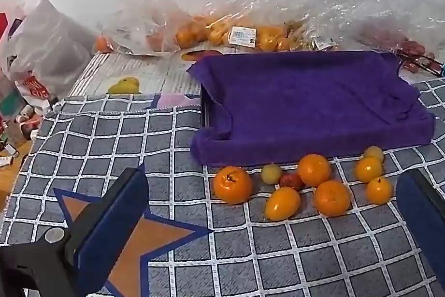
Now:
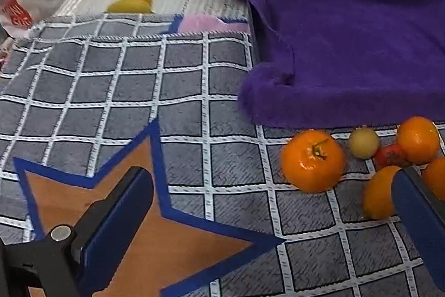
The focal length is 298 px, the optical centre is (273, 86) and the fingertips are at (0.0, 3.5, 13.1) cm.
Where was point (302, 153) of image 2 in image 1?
[221, 179]
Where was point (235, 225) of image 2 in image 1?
[186, 222]
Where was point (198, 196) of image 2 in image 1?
[166, 206]
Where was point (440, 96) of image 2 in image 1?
[353, 136]
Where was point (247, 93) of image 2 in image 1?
[195, 146]
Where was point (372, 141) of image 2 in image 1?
[276, 172]
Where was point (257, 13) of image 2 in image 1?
[206, 92]
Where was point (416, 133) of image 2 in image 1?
[308, 166]
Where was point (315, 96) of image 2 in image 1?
[243, 146]
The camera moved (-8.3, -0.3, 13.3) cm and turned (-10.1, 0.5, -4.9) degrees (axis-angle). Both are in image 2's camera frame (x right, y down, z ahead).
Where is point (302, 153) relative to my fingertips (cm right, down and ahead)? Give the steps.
In image 1: (221, 179)
Lens distortion: small
Corrected for the turn = (221, 179) rotated by (10.1, -0.5, 4.9) degrees = (215, 119)
Shift in x = 215 − 302 = -87 px
Pixels from centre = 215 − 273 = -58 px
Depth = (focal length × move right − pixels from centre × move ahead) ÷ shift = (298 × (-8.3) − (-58) × 13.3) ÷ (-87) = (-2473.4 − (-771.4)) ÷ (-87) = -1702 ÷ (-87) = 19.6 cm
Right of the camera = (x − centre x) × depth ÷ focal length = (302 − 273) × 19.6 ÷ 298 = 1.9 cm
Down from the camera = (y − centre y) × depth ÷ focal length = (153 − 86) × 19.6 ÷ 298 = 4.4 cm
From the fingertips = (right, down, depth) − fingertips = (1.9, 4.4, 19.6) − (0.0, 3.5, 13.1) = (1.9, 0.9, 6.5) cm
Between the fingers? no
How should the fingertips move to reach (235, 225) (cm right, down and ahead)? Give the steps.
In image 1: (186, 222)
Lens distortion: too large to triangulate
Depth ≈ 17.3 cm
Right of the camera ≈ -2.4 cm
Down from the camera ≈ 8.7 cm
From the fingertips = (right, down, depth) − fingertips = (-2.4, 8.7, 17.3) − (0.0, 3.5, 13.1) = (-2.4, 5.2, 4.2) cm
Between the fingers? no
